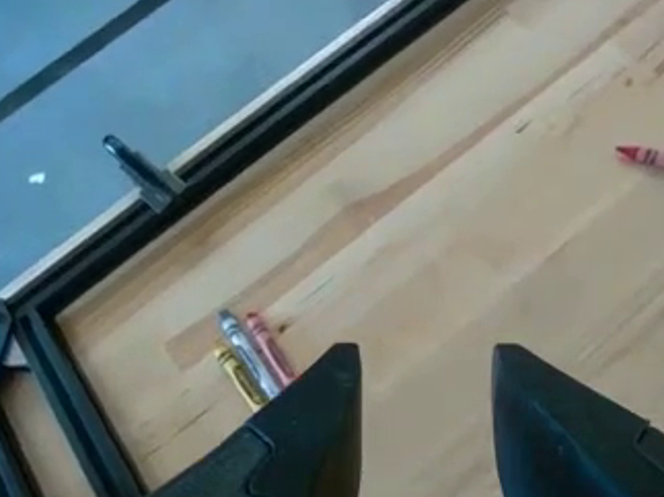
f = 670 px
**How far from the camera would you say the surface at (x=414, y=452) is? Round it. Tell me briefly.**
14 in from the camera.

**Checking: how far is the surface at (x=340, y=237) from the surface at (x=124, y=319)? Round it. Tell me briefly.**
Somewhere around 6 in.

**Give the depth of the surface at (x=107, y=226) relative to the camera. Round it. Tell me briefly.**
Approximately 18 in.

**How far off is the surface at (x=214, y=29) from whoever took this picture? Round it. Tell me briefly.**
Around 69 in.

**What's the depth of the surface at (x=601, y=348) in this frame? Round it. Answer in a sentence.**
It's roughly 14 in from the lens.

